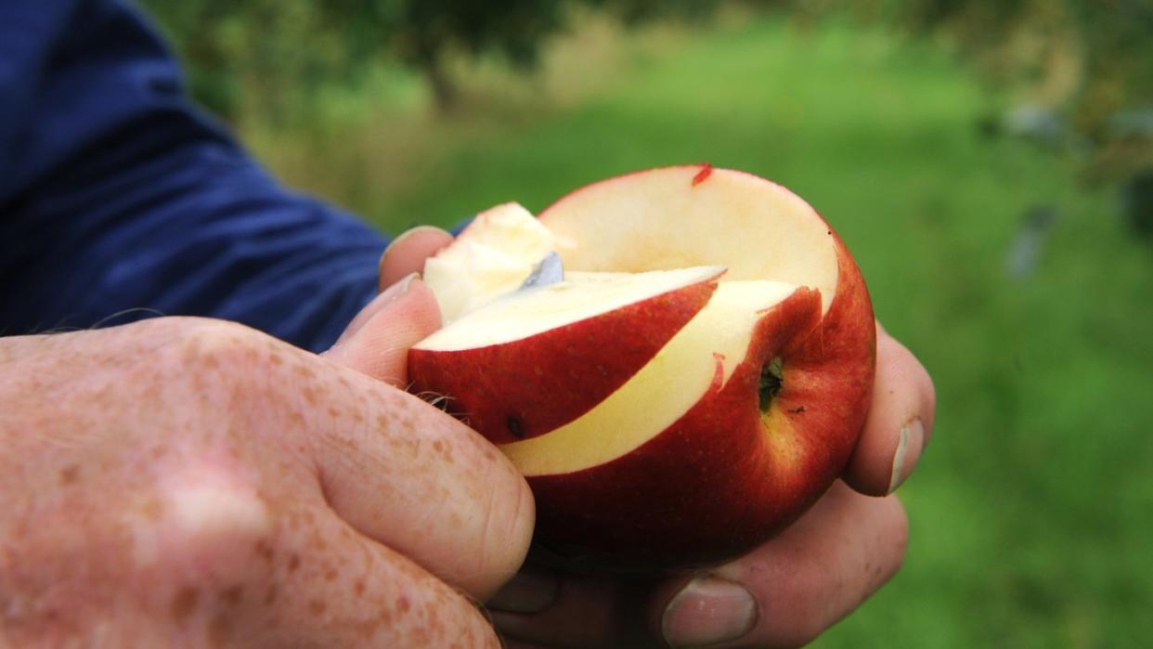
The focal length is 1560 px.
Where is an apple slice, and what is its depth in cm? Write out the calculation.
Location: (555, 347)
Opposite edges: (416, 391), (723, 271)
Apparent size = sqrt((723 - 416)^2 + (391 - 271)^2) = 330 px
Actual size ≈ 5.2 cm
Depth = focal length * actual size / apparent size = 1560 * 5.2 / 330 = 24.6 cm
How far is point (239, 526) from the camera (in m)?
0.193
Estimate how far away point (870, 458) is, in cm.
27.0
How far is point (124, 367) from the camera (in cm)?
20.3
